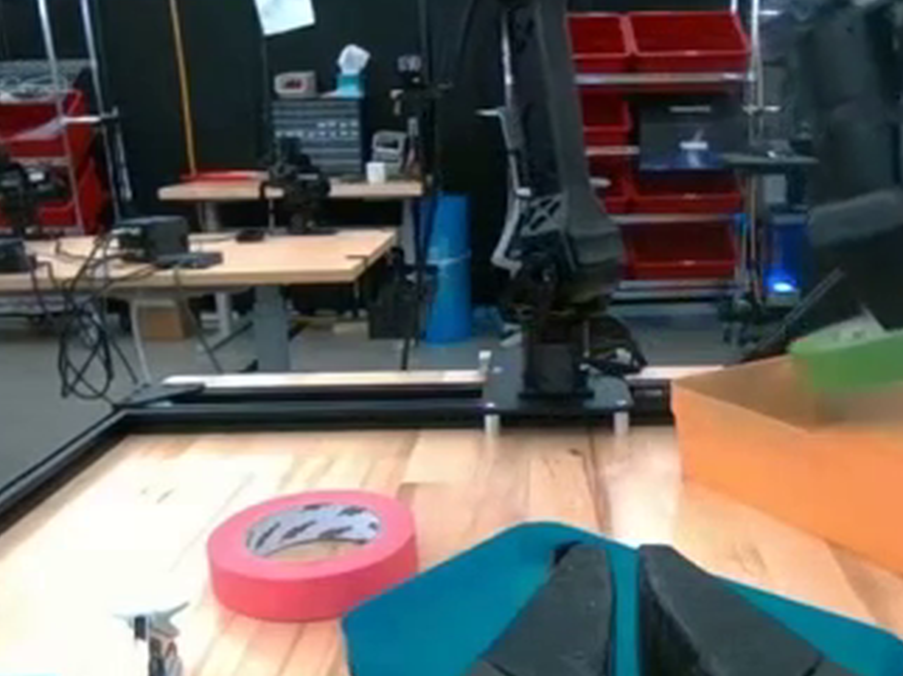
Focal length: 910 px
Question: The pink tape gets reached by a sideways scan starting at the image centre if the scan goes which way, right or left?
Answer: left

Question: Swinging the camera right or left would put the pink tape farther from the centre of view. Which is it?
Answer: right

